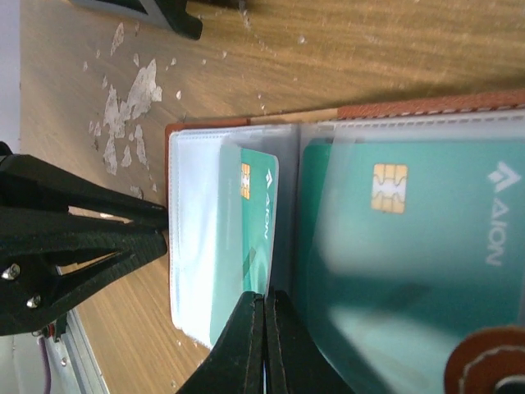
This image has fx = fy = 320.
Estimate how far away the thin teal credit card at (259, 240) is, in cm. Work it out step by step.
Physical span ≈ 4.0 cm
Edge pixels: (259, 152), (259, 292)
Span in pixels = 292 − 152 = 140 px
Depth = focal length × physical span ÷ span in pixels = 320 × 4.0 ÷ 140 = 9.1 cm
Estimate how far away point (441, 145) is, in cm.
6.5
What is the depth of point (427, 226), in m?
0.065
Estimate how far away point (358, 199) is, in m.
0.078
